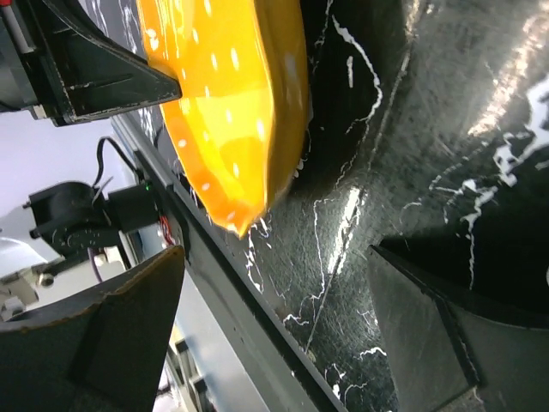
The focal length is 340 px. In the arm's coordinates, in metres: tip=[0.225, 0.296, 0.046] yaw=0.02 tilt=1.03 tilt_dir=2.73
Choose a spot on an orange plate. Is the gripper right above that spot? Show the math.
Orange plate: at (235, 55)
Going straight down, the gripper lands at: (337, 227)
Error right in the image ≈ -0.061 m
Error up in the image ≈ 0.076 m
Image right, in the arm's axes = (cos(yaw), sin(yaw)) = (cos(0.02), sin(0.02)) = (1.000, 0.020)
Image up, in the arm's axes = (-sin(yaw), cos(yaw)) = (-0.020, 1.000)
Move = error right × image right + error up × image up = -0.061 × (1.000, 0.020) + 0.076 × (-0.020, 1.000) = (-0.063, 0.075) m
New position = tip + move = (0.225, 0.296) + (-0.063, 0.075) = (0.162, 0.371) m
Distance to move = √((-0.063)² + 0.075²) = 0.098 m
Lined up (within 0.02 m)? 0.098 ≥ 0.02, so no
